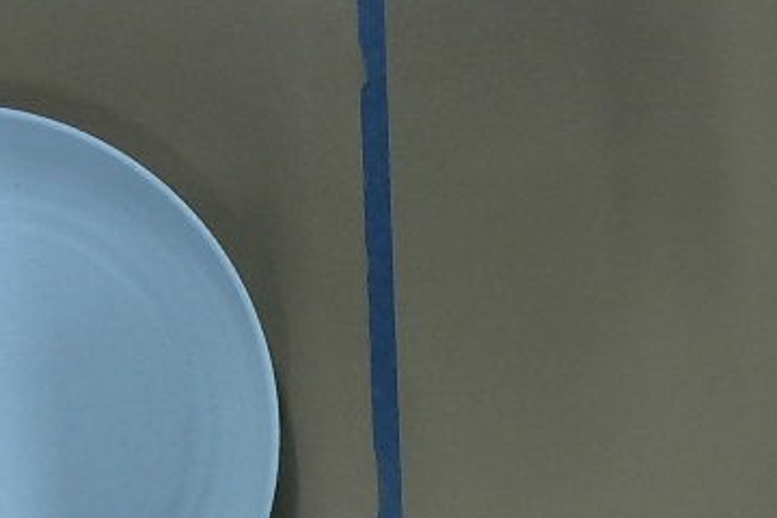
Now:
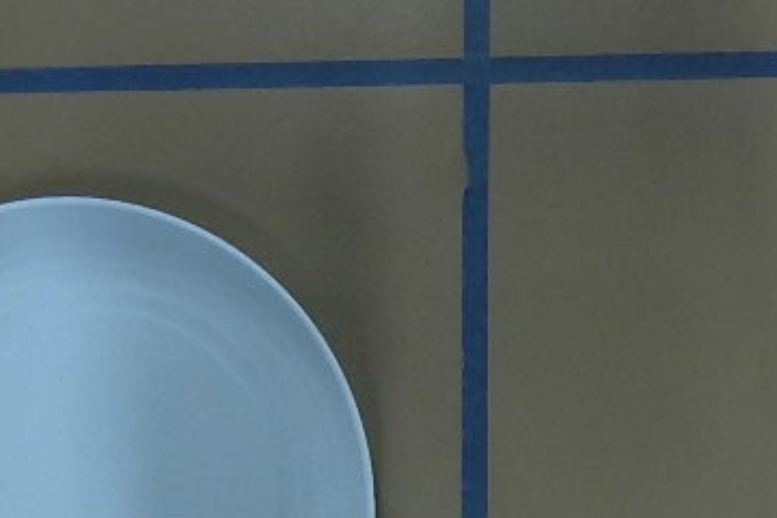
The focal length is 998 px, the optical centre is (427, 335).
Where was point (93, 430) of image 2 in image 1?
out of view
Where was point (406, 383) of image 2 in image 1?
[311, 289]
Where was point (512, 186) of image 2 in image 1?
[411, 82]
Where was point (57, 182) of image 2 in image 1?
out of view
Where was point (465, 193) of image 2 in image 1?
[362, 90]
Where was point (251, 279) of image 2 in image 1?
[141, 185]
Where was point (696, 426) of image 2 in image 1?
[605, 320]
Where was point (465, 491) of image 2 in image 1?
[375, 397]
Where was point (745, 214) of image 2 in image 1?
[649, 103]
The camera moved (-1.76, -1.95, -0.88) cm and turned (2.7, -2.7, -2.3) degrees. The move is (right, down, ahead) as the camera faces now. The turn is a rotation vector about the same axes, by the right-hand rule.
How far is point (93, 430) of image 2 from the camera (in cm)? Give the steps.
Match in image 1: out of view, so can't triangulate
Depth by eye ≈ 38.6 cm
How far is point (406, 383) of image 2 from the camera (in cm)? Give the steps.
Match in image 1: (311, 289)
Lens distortion: small
With the camera's turn undone = (311, 289) rotated by (-2.7, 2.7, 2.3) degrees = (360, 333)
Disparity in y = 333 − 383 = -50 px
Pixels from centre = 333 − 335 = -2 px
Depth = (focal length × move down − pixels from centre × move ahead) / disparity = (998 × (-1.95) − (-2) × (-0.88)) / (-50) = (-1946.1 − 1.76) / (-50) = -1947.86 / (-50) = 39.0 cm
